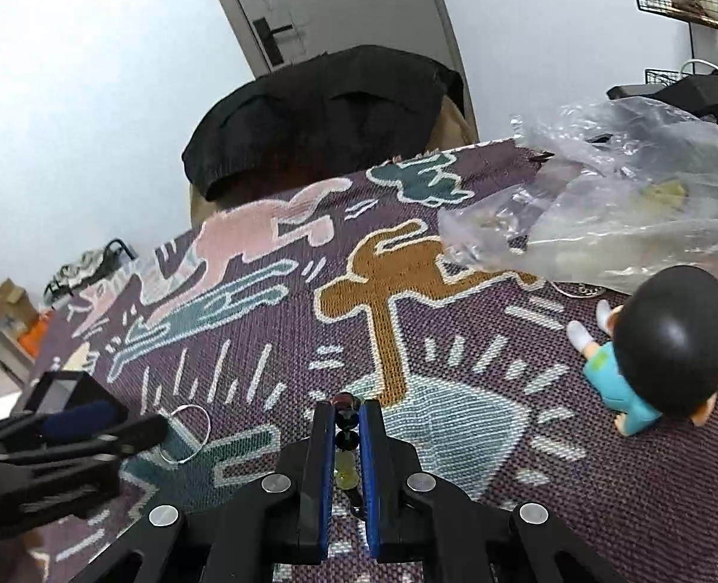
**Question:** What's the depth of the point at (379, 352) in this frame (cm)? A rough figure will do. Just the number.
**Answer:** 24

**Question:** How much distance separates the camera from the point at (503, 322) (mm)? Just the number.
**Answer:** 225

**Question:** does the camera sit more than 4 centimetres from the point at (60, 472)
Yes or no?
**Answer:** Yes

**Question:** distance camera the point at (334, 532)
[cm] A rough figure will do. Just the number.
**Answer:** 16

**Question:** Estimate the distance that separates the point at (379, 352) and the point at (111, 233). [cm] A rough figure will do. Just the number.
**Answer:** 198

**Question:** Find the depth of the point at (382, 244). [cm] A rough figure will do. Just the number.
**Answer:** 33

